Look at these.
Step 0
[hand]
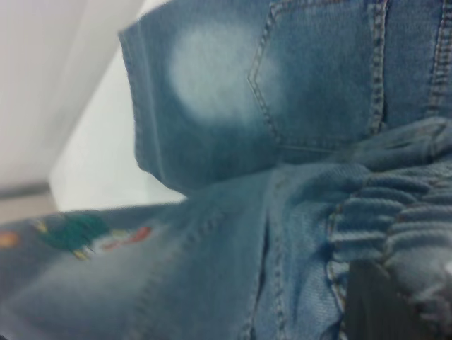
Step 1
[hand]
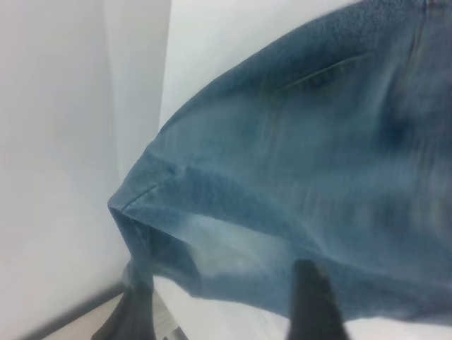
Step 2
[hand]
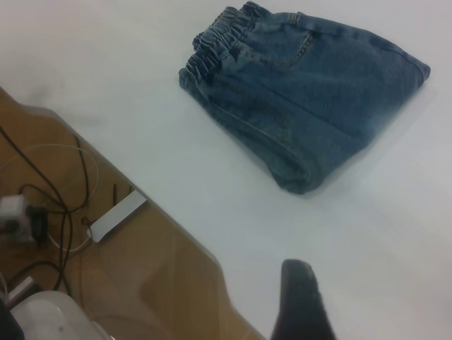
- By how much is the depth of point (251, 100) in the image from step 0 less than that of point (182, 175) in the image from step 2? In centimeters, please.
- 15.4 centimetres.
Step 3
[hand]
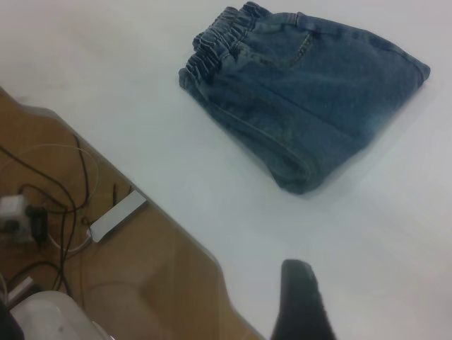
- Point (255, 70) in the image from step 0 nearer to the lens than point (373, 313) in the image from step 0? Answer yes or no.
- No.
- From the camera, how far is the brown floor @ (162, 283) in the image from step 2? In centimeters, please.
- 139.9 centimetres.
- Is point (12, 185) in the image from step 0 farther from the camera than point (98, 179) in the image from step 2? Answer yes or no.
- No.
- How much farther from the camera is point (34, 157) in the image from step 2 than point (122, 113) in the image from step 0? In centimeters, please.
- 109.6 centimetres.
